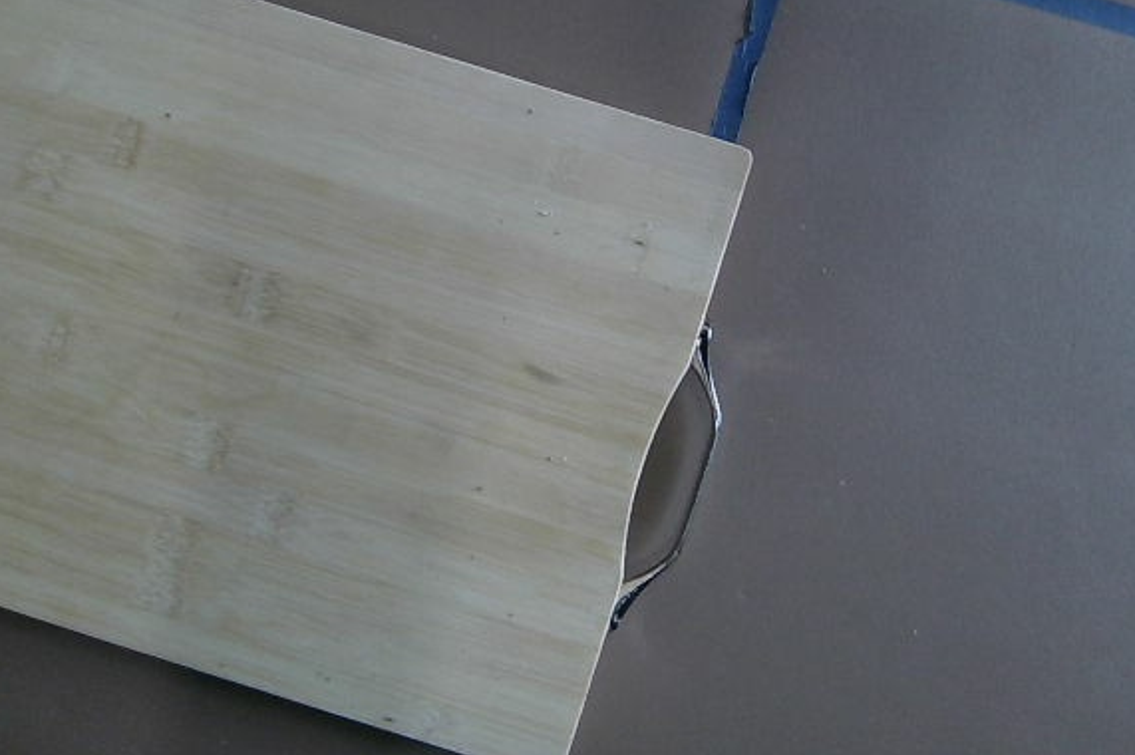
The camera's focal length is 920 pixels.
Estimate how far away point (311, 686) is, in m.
0.34
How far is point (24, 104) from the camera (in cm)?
33.9
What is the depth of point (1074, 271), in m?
0.34
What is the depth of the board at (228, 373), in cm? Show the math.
Actual size: about 24.2 cm
Edge pixels: (145, 650), (335, 24)
Apparent size = sqrt((335 - 145)^2 + (650 - 24)^2) = 654 px
Distance = focal length * actual size / apparent size = 920 * 24.2 / 654 = 34.0 cm
